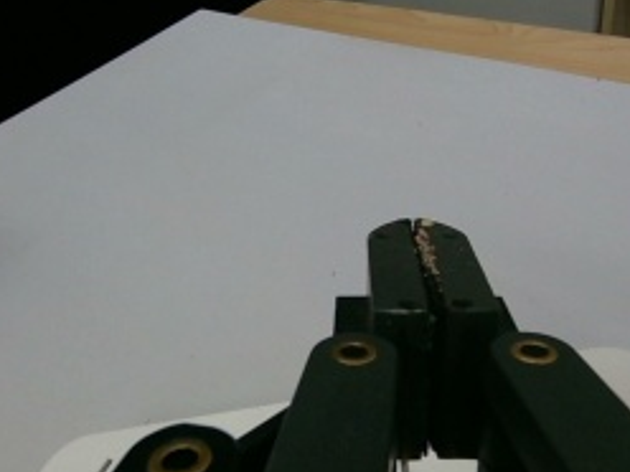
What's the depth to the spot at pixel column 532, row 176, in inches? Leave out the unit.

11.2

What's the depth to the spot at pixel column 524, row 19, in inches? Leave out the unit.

53.9

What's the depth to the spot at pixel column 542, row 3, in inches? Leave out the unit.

52.1

